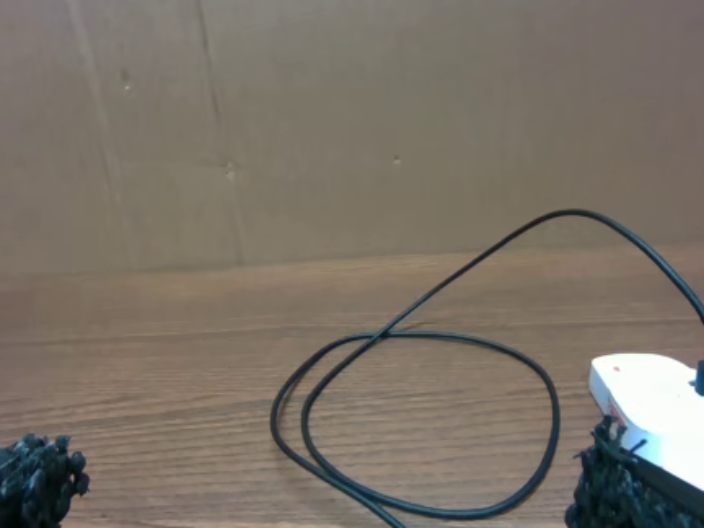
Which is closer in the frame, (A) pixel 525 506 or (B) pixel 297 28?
(A) pixel 525 506

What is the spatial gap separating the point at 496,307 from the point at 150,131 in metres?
0.427

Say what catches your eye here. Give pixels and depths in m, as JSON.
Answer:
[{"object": "socket", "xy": [673, 409], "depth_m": 0.288}, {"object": "cardboard wall", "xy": [333, 114], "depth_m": 0.582}]

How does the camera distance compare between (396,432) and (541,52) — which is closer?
(396,432)

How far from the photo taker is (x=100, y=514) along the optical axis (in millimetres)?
322

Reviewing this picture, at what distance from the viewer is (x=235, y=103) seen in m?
0.584

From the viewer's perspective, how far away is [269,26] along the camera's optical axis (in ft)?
1.806

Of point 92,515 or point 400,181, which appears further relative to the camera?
point 400,181

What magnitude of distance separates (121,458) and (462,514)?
236 millimetres

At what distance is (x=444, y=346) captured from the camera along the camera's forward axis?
460 mm

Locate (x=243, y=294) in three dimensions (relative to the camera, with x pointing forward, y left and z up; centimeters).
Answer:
(58.4, 12.1, -3.4)

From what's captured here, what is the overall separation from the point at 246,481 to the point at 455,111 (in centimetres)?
42.4

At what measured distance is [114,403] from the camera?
42.3cm

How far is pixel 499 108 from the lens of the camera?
569 mm

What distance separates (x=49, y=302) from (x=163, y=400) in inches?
11.46

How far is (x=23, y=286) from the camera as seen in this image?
670mm

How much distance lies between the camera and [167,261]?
665 millimetres

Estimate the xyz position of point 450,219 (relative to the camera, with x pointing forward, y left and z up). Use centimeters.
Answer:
(62.2, -11.4, 5.2)
